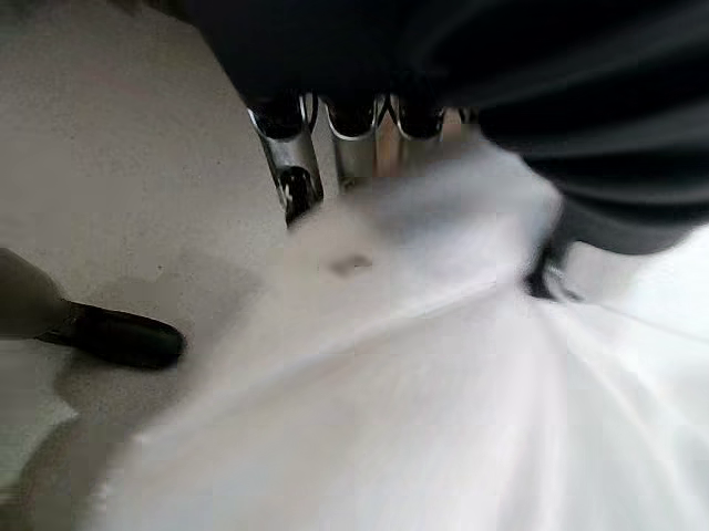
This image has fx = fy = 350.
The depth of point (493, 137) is 72 millimeters.
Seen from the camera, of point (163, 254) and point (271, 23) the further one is point (163, 254).
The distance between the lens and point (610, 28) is 47 millimeters.
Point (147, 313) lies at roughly 576 millimeters from the camera.
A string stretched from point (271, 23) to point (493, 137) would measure 51 millimeters.
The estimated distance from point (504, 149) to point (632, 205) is 33 millimeters.
